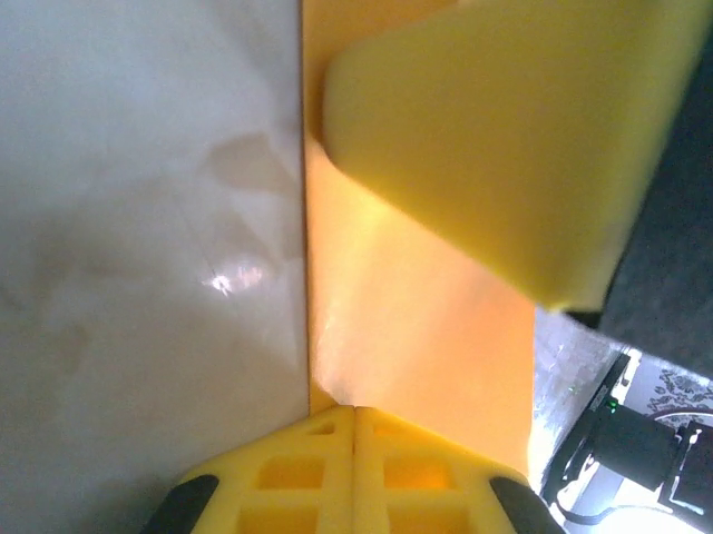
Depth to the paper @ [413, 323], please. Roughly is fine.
about 10cm

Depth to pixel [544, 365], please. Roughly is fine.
about 22cm

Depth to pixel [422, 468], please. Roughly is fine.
about 7cm

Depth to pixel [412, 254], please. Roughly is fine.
about 9cm

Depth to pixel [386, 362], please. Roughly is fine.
about 10cm

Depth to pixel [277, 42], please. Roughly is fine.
about 5cm

